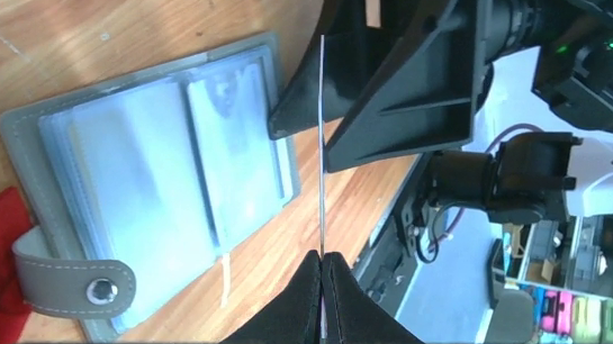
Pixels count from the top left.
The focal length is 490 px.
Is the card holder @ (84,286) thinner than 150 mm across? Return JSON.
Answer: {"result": true}
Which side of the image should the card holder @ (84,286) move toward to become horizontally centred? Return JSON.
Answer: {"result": "right"}
